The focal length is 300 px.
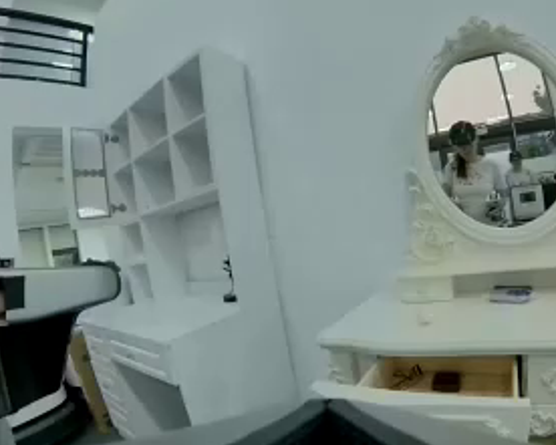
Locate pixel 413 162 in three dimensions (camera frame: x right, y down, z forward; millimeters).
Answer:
(447, -208, 945)

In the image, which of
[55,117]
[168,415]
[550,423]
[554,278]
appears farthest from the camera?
[55,117]

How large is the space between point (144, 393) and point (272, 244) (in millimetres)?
983

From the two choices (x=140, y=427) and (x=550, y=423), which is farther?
(x=140, y=427)

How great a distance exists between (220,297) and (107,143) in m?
1.230

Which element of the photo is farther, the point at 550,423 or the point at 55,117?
the point at 55,117

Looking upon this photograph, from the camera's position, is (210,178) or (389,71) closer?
(389,71)

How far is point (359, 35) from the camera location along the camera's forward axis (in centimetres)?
105.8

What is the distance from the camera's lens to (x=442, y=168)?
2.967 feet

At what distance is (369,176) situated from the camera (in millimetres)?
1086

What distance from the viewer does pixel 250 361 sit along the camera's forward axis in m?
1.225

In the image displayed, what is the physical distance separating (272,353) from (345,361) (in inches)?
27.26

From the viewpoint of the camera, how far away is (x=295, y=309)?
4.485ft

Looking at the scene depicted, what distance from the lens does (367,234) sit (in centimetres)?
110.9

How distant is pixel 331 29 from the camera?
1131 millimetres

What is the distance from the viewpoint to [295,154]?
129.6cm

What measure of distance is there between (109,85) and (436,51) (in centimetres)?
267.2

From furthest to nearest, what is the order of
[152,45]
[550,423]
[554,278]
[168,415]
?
[152,45]
[168,415]
[554,278]
[550,423]

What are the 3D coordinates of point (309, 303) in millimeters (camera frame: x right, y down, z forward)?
(134, 358, 1313)

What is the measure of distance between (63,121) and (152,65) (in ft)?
4.680

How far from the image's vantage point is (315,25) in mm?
1178

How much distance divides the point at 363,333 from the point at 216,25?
1720 mm

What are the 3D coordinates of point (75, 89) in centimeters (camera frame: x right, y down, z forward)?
(-210.9, -138.4, 283.7)
